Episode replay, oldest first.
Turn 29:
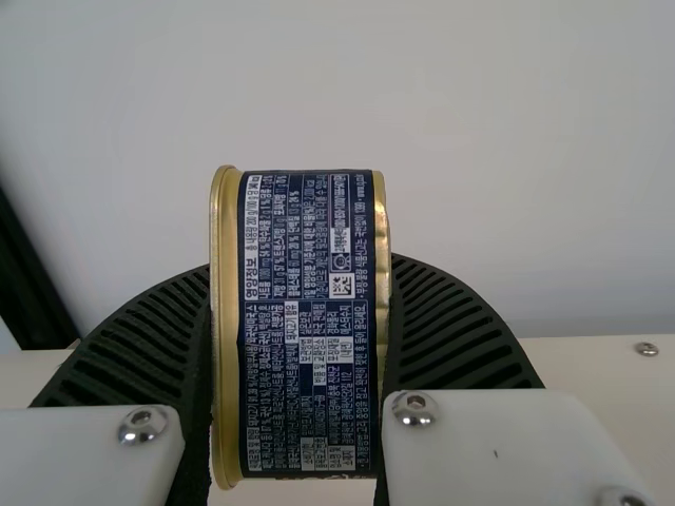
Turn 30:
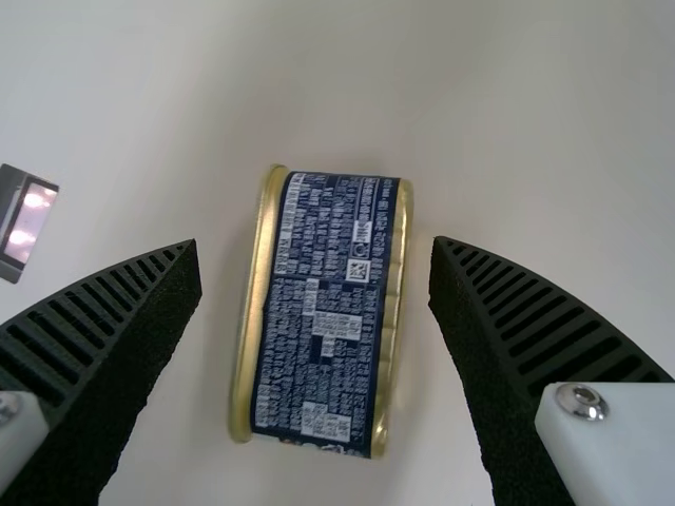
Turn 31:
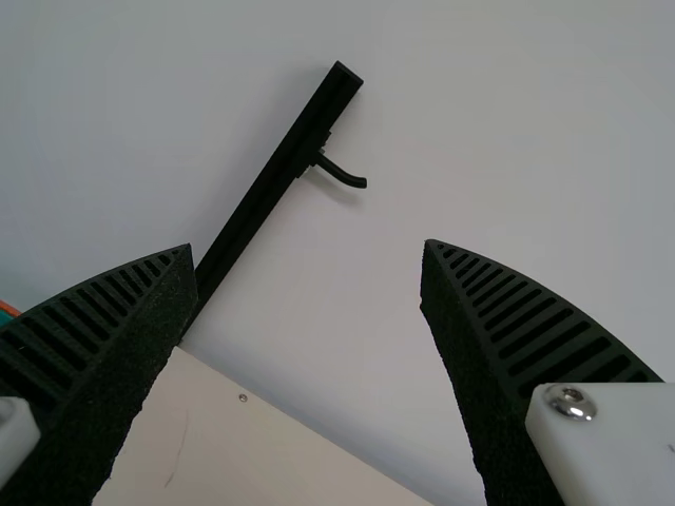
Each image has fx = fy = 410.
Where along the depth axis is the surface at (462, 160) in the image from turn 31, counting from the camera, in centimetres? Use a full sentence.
The estimated depth of the surface at (462, 160) in the image from turn 31 from the camera is 54.7cm.
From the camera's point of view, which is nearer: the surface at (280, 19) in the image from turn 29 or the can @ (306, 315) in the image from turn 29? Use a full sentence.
In the comparison between the surface at (280, 19) in the image from turn 29 and the can @ (306, 315) in the image from turn 29, the closer to the camera is the can @ (306, 315) in the image from turn 29.
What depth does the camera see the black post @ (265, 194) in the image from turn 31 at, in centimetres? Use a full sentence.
As far as I can tell, the black post @ (265, 194) in the image from turn 31 is 53.4cm from the camera.
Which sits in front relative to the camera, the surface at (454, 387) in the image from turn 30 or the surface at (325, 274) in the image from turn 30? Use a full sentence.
Comparing the surface at (454, 387) in the image from turn 30 with the surface at (325, 274) in the image from turn 30, the nearer to the camera is the surface at (325, 274) in the image from turn 30.
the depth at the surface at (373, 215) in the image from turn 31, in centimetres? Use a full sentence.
The surface at (373, 215) in the image from turn 31 has a depth from the camera of 58.1cm.
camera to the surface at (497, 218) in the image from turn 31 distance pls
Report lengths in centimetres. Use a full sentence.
The surface at (497, 218) in the image from turn 31 sits 57.0cm from the camera.
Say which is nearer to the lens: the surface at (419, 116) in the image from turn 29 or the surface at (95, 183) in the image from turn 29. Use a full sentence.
In the comparison between the surface at (419, 116) in the image from turn 29 and the surface at (95, 183) in the image from turn 29, the closer to the camera is the surface at (419, 116) in the image from turn 29.
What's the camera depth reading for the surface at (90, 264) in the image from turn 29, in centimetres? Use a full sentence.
The surface at (90, 264) in the image from turn 29 sits 43.8cm from the camera.
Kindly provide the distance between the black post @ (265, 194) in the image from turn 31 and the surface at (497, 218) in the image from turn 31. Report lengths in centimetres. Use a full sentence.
Measured in 3D, the distance from the black post @ (265, 194) in the image from turn 31 to the surface at (497, 218) in the image from turn 31 is 31.9cm.
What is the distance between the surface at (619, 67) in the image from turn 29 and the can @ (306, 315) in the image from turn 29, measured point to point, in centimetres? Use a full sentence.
The surface at (619, 67) in the image from turn 29 and the can @ (306, 315) in the image from turn 29 sit about 29.3cm from each other.
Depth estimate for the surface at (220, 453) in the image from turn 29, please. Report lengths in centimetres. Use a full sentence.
The surface at (220, 453) in the image from turn 29 is at a depth of 10.0cm.
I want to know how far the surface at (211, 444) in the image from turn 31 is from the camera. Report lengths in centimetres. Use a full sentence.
From the lens, the surface at (211, 444) in the image from turn 31 is about 52.1cm away.
